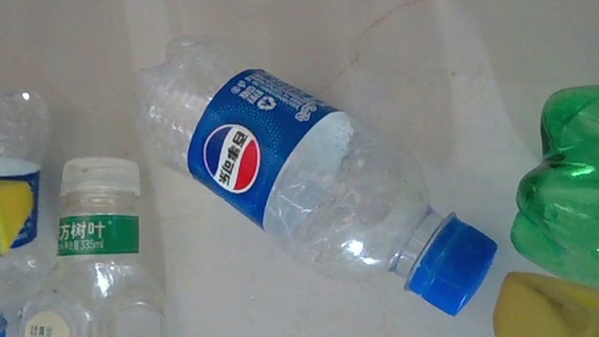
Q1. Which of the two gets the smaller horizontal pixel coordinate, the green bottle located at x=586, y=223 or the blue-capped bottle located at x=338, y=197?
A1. the blue-capped bottle

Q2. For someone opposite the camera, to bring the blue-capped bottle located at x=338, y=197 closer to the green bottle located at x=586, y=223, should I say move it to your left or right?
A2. left

